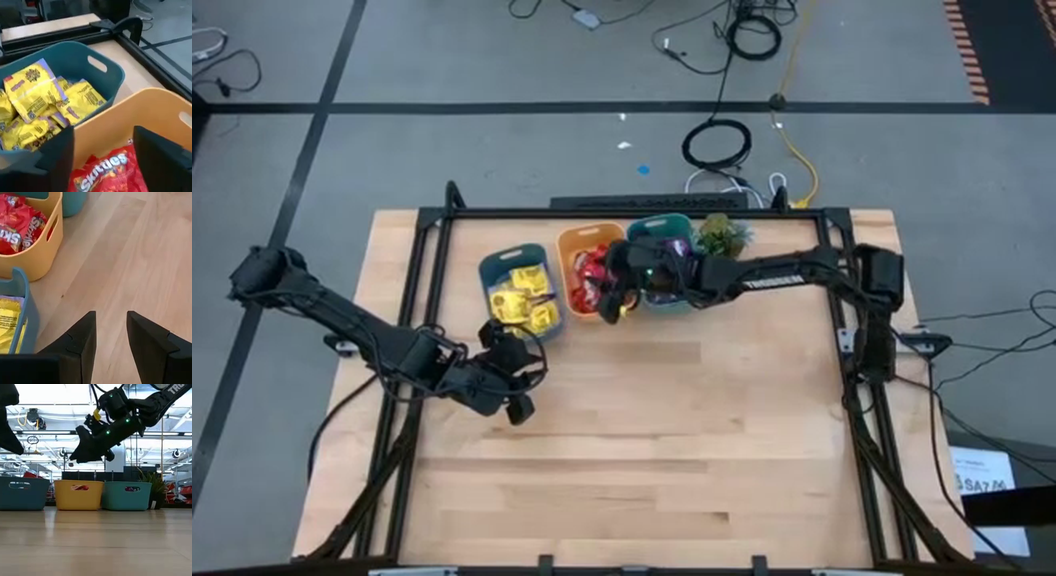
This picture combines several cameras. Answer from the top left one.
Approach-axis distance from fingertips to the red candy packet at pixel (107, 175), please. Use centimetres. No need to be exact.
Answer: Measured along the approach axis, the fingertips are short of the red candy packet at pixel (107, 175) by 5 centimetres.
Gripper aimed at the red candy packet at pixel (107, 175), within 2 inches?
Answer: no
